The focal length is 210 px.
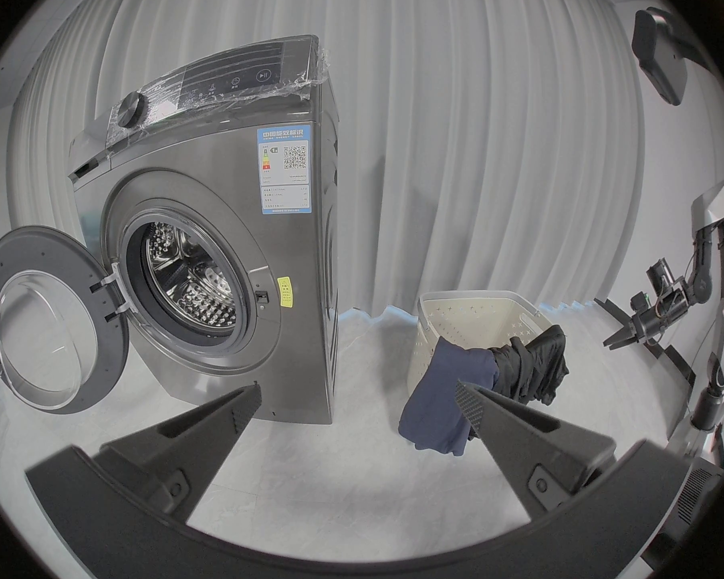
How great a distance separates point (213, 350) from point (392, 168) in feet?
2.647

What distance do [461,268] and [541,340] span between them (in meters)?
0.531

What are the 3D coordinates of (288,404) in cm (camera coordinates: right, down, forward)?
(-19.0, 30.4, 48.7)

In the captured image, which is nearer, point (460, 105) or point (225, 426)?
point (225, 426)

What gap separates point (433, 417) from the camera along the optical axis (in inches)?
16.38

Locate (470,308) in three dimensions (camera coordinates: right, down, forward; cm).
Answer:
(35.7, 6.3, 63.8)

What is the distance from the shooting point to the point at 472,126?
63.5cm

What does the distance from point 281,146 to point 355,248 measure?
733 mm

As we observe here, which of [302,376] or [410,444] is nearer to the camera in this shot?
[302,376]

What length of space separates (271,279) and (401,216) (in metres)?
0.706

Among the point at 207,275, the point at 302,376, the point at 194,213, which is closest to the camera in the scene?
the point at 194,213

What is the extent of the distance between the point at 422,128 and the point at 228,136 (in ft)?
2.503

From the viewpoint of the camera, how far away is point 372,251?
35.31 inches

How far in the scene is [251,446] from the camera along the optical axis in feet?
1.563

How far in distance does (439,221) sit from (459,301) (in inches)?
14.33

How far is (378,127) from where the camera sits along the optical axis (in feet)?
2.097

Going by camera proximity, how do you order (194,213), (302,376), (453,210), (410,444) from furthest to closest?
(453,210)
(410,444)
(302,376)
(194,213)

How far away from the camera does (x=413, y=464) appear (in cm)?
47.4

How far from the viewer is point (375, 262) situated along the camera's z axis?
911mm

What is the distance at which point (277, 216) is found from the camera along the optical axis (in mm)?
255

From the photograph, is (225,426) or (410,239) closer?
(225,426)

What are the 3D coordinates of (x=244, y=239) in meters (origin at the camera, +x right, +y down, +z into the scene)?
(-0.173, -0.074, 0.273)

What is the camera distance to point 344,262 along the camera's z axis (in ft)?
3.061
